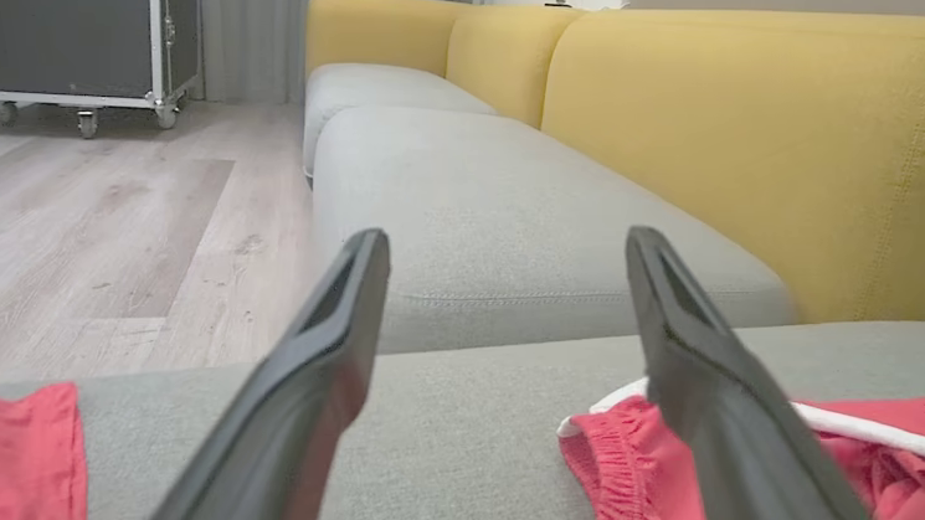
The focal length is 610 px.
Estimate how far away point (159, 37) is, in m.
2.203
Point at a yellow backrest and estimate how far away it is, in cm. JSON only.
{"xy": [853, 137], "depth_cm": 75.0}
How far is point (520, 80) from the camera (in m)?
1.804
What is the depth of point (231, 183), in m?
1.918
